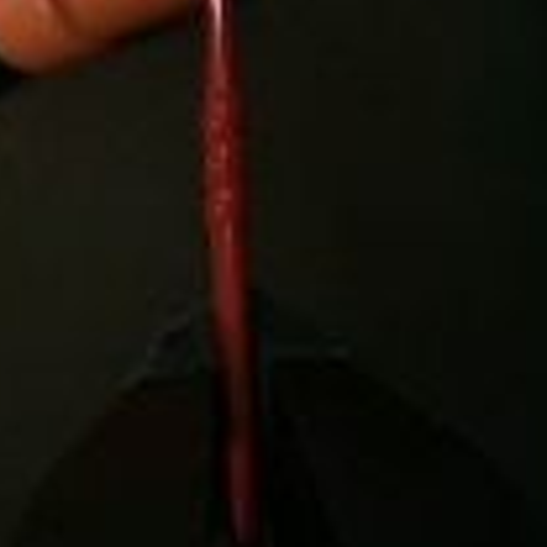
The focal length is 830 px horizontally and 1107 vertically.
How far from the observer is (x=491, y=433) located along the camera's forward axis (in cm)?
25.4

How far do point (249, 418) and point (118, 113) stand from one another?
7.26 inches

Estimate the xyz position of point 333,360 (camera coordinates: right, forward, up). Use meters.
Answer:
(0.008, 0.115, -0.009)

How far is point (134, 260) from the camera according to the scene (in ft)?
0.966

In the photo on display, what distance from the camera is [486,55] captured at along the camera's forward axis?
228 mm

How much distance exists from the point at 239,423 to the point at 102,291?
0.654 ft

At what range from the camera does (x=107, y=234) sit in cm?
29.6

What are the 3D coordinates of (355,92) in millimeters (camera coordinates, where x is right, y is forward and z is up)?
(24, 245, 40)

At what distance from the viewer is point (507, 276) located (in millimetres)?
241

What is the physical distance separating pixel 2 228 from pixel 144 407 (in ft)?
0.760

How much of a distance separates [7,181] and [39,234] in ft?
0.065

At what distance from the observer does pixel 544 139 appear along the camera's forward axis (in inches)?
8.98

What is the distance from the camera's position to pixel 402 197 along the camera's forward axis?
0.247 m

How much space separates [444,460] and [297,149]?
0.562ft

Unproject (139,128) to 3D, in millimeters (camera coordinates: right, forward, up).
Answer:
(-46, 280, 37)

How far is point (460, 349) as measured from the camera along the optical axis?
0.252 meters

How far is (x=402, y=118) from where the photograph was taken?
0.791 ft
